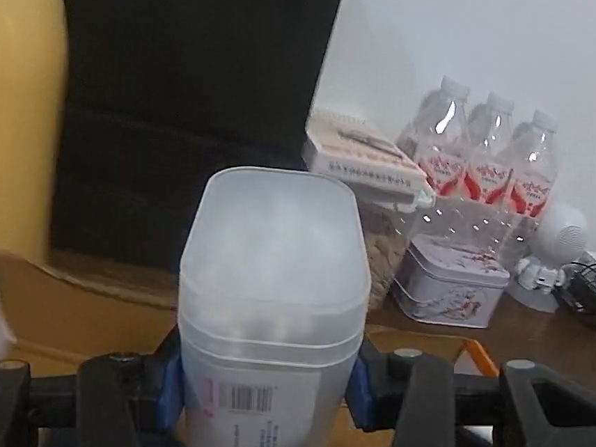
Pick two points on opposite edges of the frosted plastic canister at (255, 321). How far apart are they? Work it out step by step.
True span: about 4.1 cm
Edge pixels: (177, 318), (364, 326)
Span in the image = sqrt((364 - 177)^2 + (326 - 318)^2) = 187 px
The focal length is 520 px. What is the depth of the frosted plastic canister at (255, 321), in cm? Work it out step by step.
Depth = focal length * true span / span in the image = 520 * 4.1 / 187 = 11.4 cm
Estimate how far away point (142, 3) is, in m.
0.39
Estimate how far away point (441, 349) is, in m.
0.33
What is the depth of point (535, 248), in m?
0.58
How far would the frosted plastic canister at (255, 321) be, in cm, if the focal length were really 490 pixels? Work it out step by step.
Depth = focal length * true span / span in the image = 490 * 4.1 / 187 = 10.7 cm
